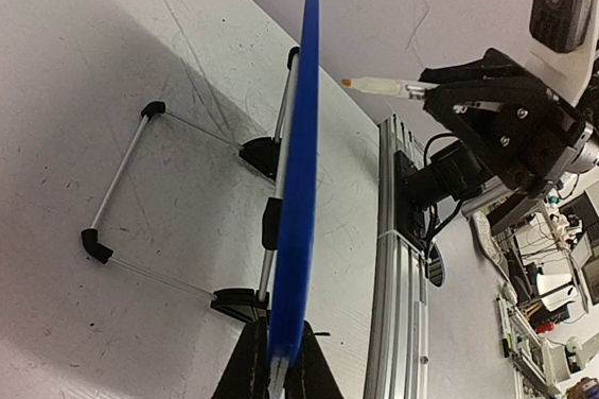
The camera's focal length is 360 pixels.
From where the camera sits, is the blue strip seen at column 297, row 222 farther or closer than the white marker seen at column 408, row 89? Closer.
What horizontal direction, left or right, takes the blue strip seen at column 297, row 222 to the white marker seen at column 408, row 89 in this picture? Right.
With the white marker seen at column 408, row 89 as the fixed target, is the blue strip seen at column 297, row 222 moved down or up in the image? Up.
